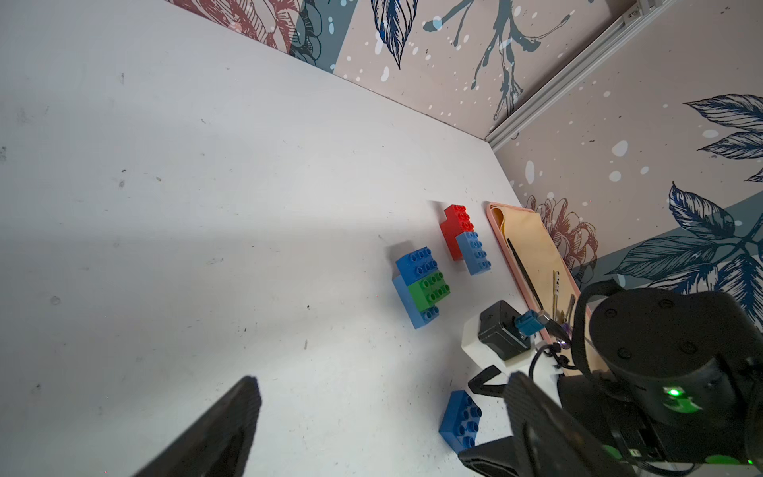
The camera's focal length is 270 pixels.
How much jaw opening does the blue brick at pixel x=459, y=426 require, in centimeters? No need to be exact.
4 centimeters

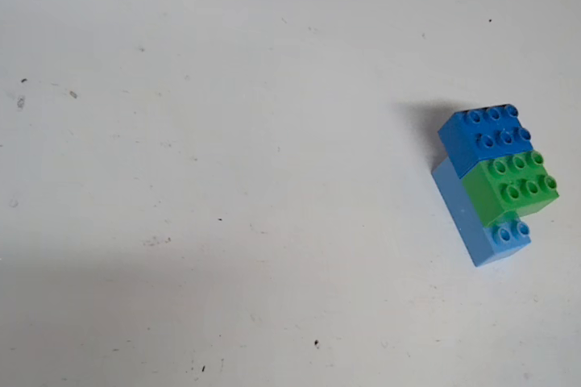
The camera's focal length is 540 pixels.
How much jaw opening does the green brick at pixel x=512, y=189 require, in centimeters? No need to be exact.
3 centimeters

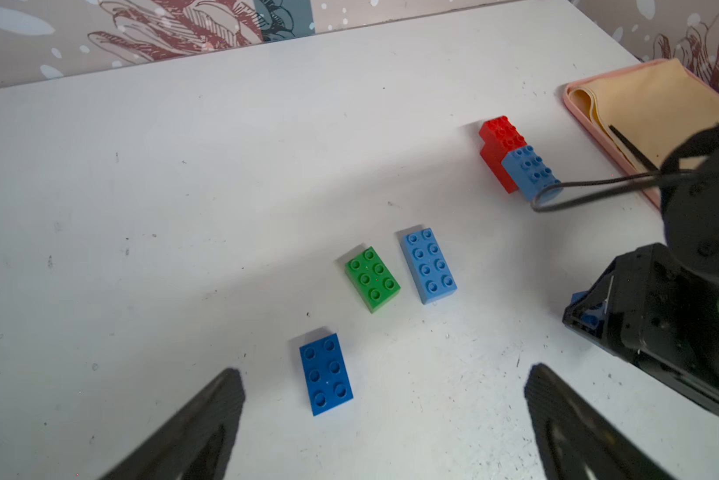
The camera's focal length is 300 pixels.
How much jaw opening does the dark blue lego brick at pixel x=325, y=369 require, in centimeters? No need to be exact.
3 centimeters

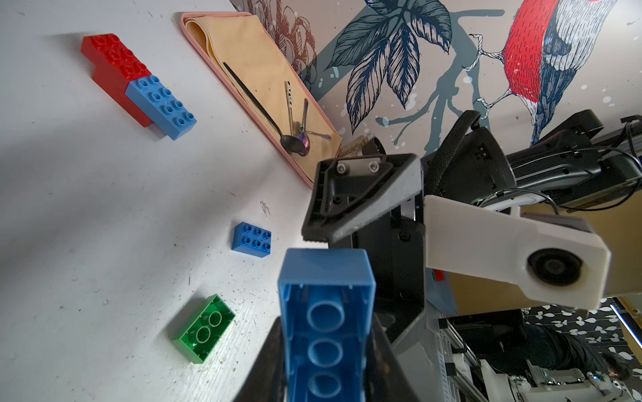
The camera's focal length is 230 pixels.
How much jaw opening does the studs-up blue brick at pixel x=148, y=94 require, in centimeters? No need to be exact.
4 centimeters

